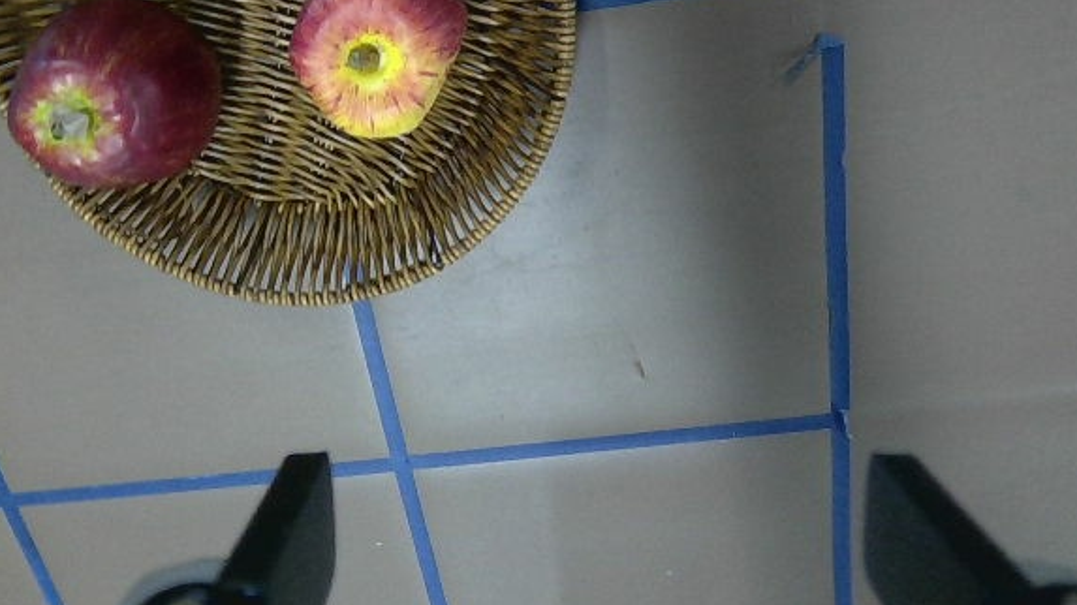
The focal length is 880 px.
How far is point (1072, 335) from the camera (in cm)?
44.3
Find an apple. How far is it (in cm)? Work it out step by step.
Position in the image: (380, 27)
Endpoints: (303, 6), (444, 77)
Apparent size = sqrt((444 - 303)^2 + (77 - 6)^2) = 158 px
True size ≈ 5.9 cm
Depth = focal length * true size / apparent size = 880 * 5.9 / 158 = 32.9 cm
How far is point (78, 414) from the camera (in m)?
0.490
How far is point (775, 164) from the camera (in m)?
0.415
